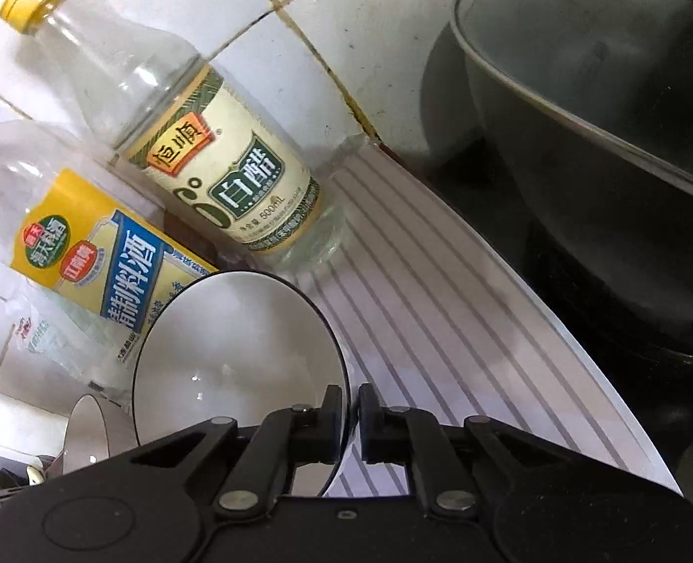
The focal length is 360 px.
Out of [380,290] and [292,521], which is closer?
[292,521]

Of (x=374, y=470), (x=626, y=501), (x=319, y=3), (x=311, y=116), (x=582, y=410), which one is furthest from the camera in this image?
(x=311, y=116)

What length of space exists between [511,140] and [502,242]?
3.46 inches

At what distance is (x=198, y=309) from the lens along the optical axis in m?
0.159

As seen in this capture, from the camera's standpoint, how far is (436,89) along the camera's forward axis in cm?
24.6

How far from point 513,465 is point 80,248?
199mm

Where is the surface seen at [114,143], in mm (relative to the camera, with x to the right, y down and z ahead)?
(-111, -69, 141)

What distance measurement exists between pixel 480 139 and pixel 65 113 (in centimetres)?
31.0

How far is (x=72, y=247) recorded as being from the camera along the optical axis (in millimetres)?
147

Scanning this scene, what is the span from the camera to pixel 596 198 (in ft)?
0.294

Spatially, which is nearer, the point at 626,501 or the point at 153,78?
the point at 626,501

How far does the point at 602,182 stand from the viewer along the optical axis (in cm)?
8.2

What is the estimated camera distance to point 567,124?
77 mm

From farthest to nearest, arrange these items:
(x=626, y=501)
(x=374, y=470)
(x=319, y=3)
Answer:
(x=319, y=3), (x=374, y=470), (x=626, y=501)

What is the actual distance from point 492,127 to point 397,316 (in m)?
0.103

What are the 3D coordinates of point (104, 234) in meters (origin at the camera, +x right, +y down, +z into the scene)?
(-0.121, -0.026, 0.154)

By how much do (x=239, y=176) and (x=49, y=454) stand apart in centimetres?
48.7

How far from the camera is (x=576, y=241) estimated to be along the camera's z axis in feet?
0.382

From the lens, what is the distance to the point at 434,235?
0.197m

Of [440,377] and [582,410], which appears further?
[440,377]

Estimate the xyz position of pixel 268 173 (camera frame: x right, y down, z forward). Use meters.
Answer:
(-0.039, -0.055, 0.176)

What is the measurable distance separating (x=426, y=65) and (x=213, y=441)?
0.868 ft

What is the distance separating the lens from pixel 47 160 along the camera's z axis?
0.427ft
